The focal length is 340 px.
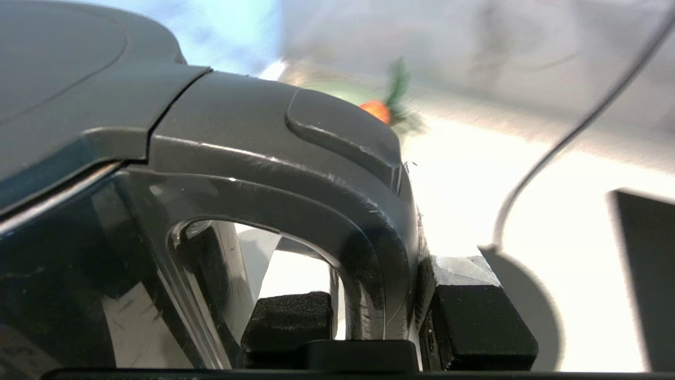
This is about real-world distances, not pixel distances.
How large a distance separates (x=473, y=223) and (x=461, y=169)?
0.285 feet

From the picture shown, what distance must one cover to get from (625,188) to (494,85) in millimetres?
210

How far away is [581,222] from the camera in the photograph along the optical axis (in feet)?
1.340

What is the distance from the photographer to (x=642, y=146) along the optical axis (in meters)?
0.447

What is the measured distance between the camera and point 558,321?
335 millimetres

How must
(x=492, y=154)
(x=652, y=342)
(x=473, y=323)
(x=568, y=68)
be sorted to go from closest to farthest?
(x=473, y=323) < (x=652, y=342) < (x=568, y=68) < (x=492, y=154)

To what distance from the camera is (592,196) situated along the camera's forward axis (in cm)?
42.9

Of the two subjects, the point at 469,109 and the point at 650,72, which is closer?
the point at 650,72

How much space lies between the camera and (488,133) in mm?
495

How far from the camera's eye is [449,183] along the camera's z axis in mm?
442

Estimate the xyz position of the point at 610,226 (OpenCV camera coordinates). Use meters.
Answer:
(0.324, 0.039, 0.404)

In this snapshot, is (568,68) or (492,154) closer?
(568,68)

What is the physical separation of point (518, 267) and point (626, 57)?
262 mm

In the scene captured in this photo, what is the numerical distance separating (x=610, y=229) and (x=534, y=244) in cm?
10.0

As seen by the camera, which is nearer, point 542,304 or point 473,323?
point 473,323

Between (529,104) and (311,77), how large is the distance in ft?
0.994

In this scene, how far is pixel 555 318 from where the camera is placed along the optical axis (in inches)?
13.27

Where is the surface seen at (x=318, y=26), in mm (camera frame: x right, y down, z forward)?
(-27, -223, 456)

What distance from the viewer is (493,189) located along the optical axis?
1.440ft

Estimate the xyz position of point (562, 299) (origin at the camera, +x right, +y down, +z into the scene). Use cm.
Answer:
(23.1, 10.9, 34.9)

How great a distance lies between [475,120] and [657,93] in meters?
0.204

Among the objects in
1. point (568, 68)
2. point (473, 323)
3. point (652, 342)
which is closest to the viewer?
point (473, 323)

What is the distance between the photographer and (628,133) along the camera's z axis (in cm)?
44.5
